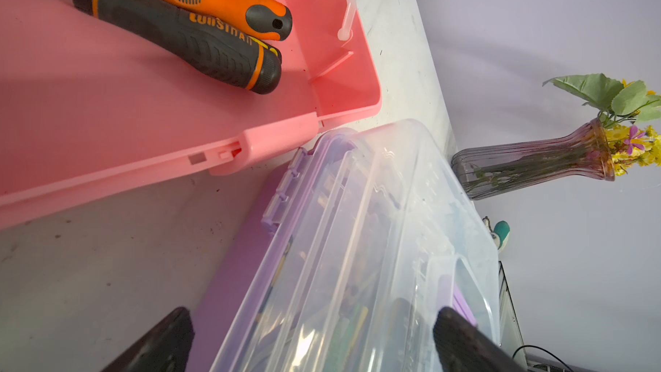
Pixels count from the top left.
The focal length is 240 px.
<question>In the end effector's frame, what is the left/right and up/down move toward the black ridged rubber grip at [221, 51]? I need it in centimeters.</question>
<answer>Left 6.3 centimeters / up 8.8 centimeters.</answer>
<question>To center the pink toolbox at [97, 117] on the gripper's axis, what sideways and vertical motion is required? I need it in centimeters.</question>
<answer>Left 12.1 centimeters / up 5.7 centimeters.</answer>
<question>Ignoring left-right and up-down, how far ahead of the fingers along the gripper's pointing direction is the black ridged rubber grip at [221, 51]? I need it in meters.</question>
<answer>0.116 meters.</answer>
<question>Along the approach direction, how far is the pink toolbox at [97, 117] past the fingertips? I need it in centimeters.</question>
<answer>7.3 centimeters.</answer>
